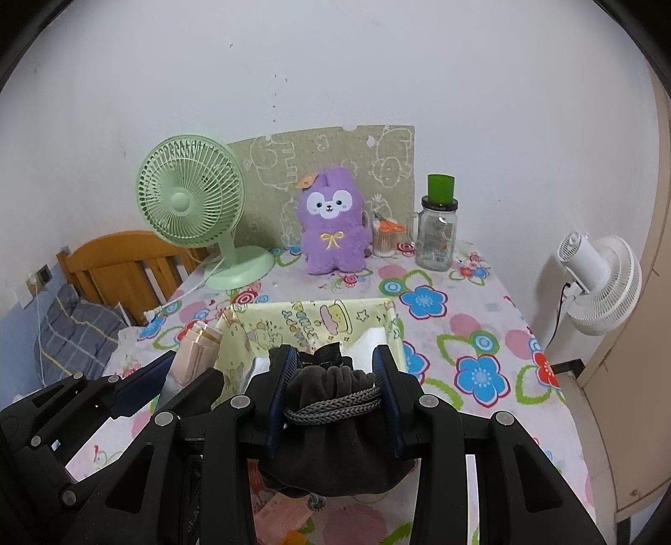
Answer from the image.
Which sits in front relative to the camera, the yellow fabric basket @ (310, 319) or the dark drawstring pouch @ (336, 440)?
dark drawstring pouch
The surface at (439, 252) is how far from the camera (cm)? Just the number.
46.3
From where the camera stands, is the surface at (357, 222) or the surface at (166, 185) closer?
surface at (166, 185)
Measured from the camera, is the surface at (397, 382) farther than the surface at (227, 341)?
Nope
What's the depth to the surface at (118, 368) (cm)? Just the number.
33.1
How far is the surface at (494, 317) from where the picture was taken (cm)? Just the number.
36.7
